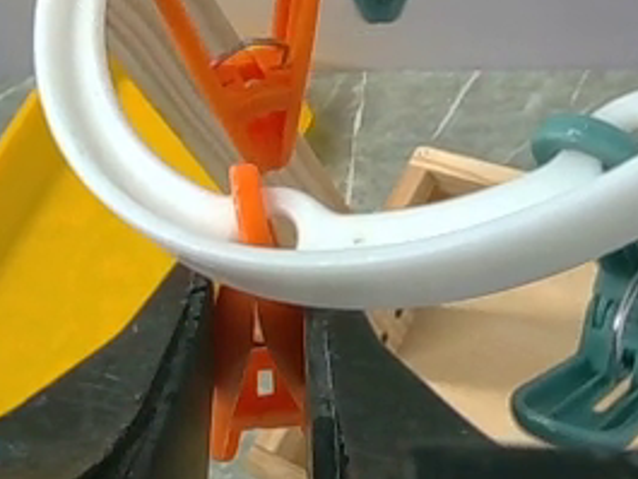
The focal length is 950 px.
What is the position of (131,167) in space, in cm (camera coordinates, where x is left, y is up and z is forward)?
(2.7, 1.0, 13.2)

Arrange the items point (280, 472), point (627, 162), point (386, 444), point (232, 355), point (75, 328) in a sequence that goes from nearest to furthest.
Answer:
point (386, 444)
point (627, 162)
point (232, 355)
point (280, 472)
point (75, 328)

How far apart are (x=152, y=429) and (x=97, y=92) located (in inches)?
2.83

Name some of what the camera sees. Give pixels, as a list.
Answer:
- orange clothespin (256, 383)

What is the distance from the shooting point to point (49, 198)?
802 mm

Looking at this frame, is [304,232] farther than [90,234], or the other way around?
[90,234]

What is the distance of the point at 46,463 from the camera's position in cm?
7.2

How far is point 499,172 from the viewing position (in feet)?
1.97

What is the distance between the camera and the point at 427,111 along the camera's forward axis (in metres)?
0.71

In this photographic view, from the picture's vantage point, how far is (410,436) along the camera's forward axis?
8.2 cm

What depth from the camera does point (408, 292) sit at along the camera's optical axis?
0.376ft

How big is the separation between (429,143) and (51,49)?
56.2 cm

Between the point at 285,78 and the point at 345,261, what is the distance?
81mm

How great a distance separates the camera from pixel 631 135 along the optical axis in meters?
0.11

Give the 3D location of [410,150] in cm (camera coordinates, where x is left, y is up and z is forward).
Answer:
(-6.7, 6.6, 69.5)

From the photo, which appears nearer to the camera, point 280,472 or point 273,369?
point 273,369

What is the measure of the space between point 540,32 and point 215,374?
57.6cm

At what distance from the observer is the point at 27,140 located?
30.80 inches
